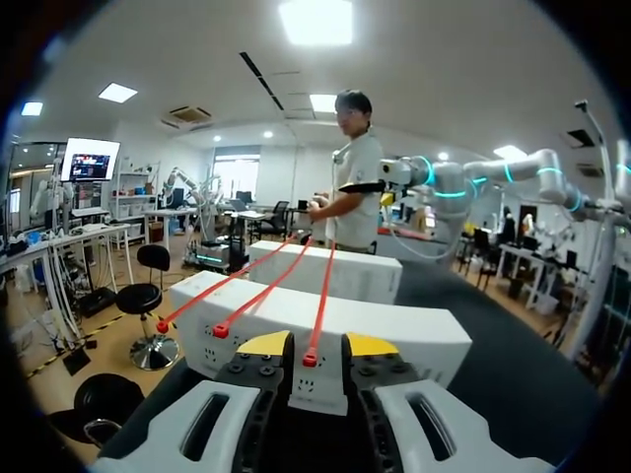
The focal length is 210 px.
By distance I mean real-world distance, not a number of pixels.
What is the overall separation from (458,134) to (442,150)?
0.910 m

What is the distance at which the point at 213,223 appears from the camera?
2.714 meters

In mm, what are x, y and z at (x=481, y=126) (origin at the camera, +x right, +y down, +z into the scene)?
(2661, -1935, 2258)

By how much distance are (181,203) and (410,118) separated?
15.926ft

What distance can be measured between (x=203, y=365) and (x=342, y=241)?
3.399 feet

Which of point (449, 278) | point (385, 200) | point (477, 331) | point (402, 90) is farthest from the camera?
point (402, 90)

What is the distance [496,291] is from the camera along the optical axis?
8.452ft

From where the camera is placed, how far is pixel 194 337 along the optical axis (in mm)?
164

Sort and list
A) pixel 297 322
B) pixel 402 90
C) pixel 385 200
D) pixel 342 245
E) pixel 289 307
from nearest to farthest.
pixel 297 322 < pixel 289 307 < pixel 385 200 < pixel 342 245 < pixel 402 90

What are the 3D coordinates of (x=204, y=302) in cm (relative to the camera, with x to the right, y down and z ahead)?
(-9.9, 5.0, 15.4)

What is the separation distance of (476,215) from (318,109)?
4.652m

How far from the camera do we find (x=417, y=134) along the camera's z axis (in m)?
3.443

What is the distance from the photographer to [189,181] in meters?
2.211

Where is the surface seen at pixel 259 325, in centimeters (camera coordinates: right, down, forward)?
(-4.7, 6.3, 14.7)

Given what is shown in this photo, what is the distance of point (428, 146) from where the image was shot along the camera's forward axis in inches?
150.34

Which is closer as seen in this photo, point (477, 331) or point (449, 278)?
point (477, 331)

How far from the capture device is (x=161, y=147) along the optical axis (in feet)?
11.282

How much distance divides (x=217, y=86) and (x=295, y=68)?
1202mm

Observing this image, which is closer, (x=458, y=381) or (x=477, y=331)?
(x=458, y=381)

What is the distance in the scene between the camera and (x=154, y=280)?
1.871 meters

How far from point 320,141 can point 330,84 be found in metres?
2.544

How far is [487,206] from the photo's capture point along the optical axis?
13.939 feet
